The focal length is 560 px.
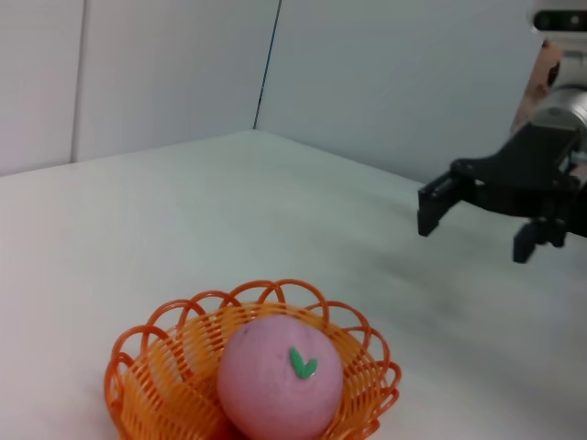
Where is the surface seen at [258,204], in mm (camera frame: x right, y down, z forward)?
(-31, -19, 596)

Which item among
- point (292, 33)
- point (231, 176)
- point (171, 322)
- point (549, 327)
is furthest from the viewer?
point (292, 33)

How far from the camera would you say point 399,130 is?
0.828 m

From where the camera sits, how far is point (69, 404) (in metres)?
0.291

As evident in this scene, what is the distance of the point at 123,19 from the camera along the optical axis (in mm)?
566

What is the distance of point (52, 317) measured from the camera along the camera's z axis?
35.2cm

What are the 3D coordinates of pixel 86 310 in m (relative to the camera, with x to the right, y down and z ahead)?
(-0.130, 0.057, 0.365)

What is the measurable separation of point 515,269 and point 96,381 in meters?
0.445

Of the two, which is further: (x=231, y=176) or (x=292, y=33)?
(x=292, y=33)

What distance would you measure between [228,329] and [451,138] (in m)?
0.580

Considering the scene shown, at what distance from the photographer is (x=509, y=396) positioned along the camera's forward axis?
379 millimetres

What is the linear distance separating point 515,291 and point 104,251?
37.8 cm

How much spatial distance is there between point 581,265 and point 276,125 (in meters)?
0.482

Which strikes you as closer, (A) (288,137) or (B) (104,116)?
(B) (104,116)

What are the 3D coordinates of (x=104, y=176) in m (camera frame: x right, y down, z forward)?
(-0.188, -0.047, 0.576)

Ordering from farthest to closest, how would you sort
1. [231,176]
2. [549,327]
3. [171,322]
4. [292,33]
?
[292,33] > [231,176] > [549,327] > [171,322]

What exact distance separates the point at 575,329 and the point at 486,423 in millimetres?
195

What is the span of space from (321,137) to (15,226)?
20.75 inches

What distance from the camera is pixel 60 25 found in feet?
1.658

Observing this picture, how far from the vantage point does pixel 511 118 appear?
0.767m

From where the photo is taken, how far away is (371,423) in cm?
28.8

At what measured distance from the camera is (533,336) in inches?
18.22
